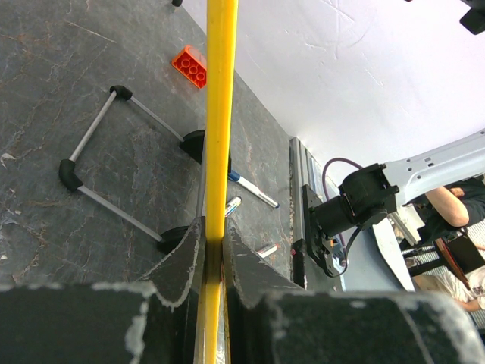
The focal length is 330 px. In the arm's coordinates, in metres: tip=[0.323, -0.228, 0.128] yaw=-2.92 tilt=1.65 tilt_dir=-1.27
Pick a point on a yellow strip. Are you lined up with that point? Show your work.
Yellow strip: at (220, 22)
Where the gripper would land if lowered straight down: (85, 309)
Gap right in the picture ≈ -0.063 m (measured in the arm's xy plane; from this camera angle, the point appears right of the landing spot)
Gap up in the picture ≈ -0.017 m (measured in the arm's xy plane; from this camera angle, the point appears above the landing spot)
Picture right, in the arm's axes = (cos(yaw), sin(yaw)) = (cos(-2.92), sin(-2.92)) = (-0.976, -0.220)
Picture up, in the arm's axes = (-sin(yaw), cos(yaw)) = (0.220, -0.976)
Move = gap right × picture right + gap up × picture up = -0.063 × (-0.976, -0.220) + (-0.017) × (0.220, -0.976) = (0.058, 0.030) m
New position = tip + move = (0.323, -0.228) + (0.058, 0.030) = (0.381, -0.198) m
Length of the move = √(0.058² + 0.030²) = 0.065 m
Lined up (within 0.02 m)? 0.065 ≥ 0.02, so no
